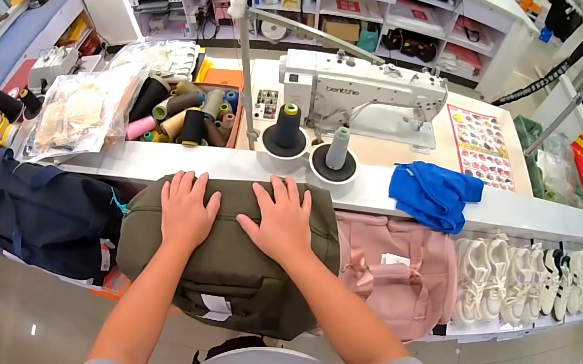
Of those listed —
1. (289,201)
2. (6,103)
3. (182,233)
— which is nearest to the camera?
(182,233)

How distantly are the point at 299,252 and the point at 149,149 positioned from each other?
1.705 ft

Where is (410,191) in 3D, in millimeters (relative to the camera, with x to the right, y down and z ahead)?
(304, 21, 733)

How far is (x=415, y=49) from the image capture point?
203.8cm

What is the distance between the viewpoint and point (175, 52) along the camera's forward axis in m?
0.938

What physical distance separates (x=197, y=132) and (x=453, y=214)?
0.701 meters

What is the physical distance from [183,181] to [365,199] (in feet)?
1.433

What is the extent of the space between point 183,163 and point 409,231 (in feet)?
1.991

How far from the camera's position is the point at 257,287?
52.6 centimetres

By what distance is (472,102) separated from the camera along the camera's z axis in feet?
6.986

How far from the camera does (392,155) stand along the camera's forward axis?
96.0 cm

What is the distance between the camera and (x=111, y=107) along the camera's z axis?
711 mm

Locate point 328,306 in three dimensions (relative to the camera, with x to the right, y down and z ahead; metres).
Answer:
(0.060, 0.179, 0.419)

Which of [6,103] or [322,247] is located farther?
[6,103]

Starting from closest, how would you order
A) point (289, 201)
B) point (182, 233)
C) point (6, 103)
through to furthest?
point (182, 233), point (289, 201), point (6, 103)

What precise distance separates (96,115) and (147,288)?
561 millimetres

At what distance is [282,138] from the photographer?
719mm

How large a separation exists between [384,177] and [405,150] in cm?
27.9

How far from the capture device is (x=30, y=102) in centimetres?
76.7

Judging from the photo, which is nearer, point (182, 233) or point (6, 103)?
point (182, 233)

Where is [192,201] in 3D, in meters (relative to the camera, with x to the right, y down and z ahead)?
(-0.178, 0.035, 0.532)

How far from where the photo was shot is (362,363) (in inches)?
15.15
